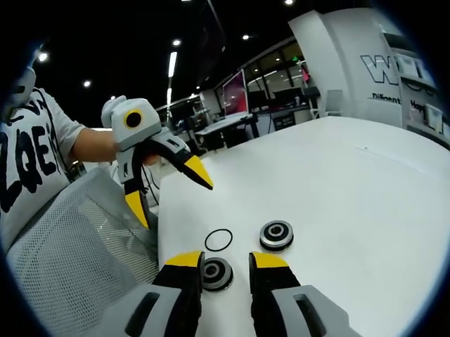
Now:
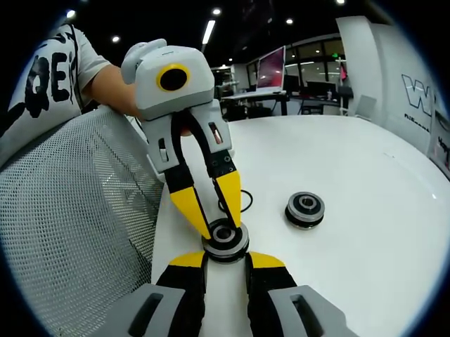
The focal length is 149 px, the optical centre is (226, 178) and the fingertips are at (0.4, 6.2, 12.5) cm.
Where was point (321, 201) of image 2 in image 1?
[289, 224]
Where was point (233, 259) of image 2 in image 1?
[220, 288]
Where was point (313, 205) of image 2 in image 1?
[281, 231]
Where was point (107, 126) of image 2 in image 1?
[95, 186]
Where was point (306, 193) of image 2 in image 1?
[275, 222]
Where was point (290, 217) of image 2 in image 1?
[264, 246]
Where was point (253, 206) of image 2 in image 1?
[233, 241]
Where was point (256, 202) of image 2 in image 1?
[235, 237]
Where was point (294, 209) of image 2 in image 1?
[266, 239]
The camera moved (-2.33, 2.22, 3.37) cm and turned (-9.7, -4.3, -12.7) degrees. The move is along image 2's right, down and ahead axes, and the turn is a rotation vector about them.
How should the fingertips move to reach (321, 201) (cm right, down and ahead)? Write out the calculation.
Same point in image 1: (289, 224)
Lens distortion: too large to triangulate
Depth ≈ 13.6 cm
Right of the camera ≈ 10.3 cm
Down from the camera ≈ 2.4 cm
Offset = (right, down, depth) − fingertips = (10.3, 2.4, 13.6) − (0.4, 6.2, 12.5) = (9.9, -3.8, 1.1) cm
Between the fingers? no
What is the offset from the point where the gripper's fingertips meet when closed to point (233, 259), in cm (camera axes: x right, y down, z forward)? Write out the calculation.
Same point in image 1: (220, 288)
Lens distortion: too large to triangulate
Depth ≈ 11.0 cm
Right of the camera ≈ 0.5 cm
Down from the camera ≈ 6.7 cm
Offset = (right, down, depth) − fingertips = (0.5, 6.7, 11.0) − (0.4, 6.2, 12.5) = (0.1, 0.5, -1.5) cm
Between the fingers? yes
